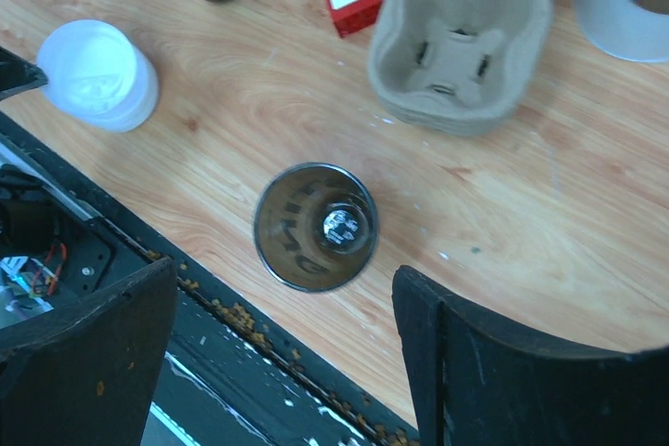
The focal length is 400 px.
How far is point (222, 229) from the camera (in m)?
0.398
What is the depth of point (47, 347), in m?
0.073
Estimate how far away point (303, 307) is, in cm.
37.1
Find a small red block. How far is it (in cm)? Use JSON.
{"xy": [354, 18], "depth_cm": 33.6}
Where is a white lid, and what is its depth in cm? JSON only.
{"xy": [85, 60], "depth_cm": 37.6}
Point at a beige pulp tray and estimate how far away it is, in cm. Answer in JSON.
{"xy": [455, 48], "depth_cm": 29.7}
